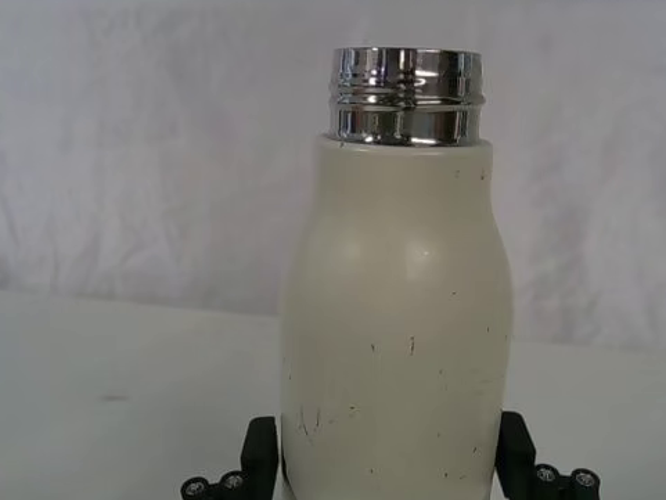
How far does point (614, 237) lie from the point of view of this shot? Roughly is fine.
The camera is 51 cm from point (614, 237).
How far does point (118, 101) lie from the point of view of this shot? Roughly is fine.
The camera is 58 cm from point (118, 101).
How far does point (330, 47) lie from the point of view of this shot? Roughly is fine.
The camera is 52 cm from point (330, 47).
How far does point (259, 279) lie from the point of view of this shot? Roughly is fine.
The camera is 60 cm from point (259, 279).
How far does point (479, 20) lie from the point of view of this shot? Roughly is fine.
The camera is 49 cm from point (479, 20).
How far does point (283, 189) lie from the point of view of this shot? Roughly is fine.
The camera is 57 cm from point (283, 189).
